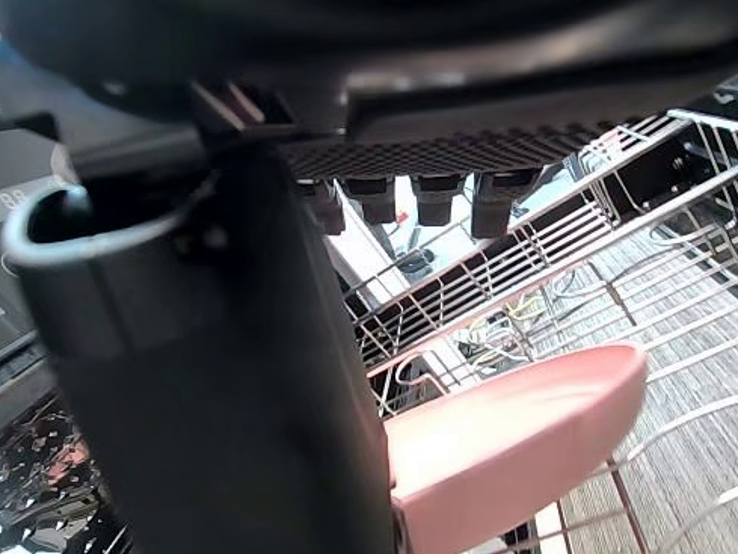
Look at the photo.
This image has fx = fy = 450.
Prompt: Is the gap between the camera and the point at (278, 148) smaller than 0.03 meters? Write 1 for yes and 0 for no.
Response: 0

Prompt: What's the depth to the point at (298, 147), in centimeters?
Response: roughly 6.4 centimeters

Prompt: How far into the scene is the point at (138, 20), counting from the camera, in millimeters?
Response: roughly 47 millimeters

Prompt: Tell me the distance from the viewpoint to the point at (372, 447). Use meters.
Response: roughly 0.071 meters

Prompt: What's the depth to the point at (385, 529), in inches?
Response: roughly 2.9 inches

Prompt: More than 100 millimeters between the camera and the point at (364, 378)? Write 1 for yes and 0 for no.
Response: 0

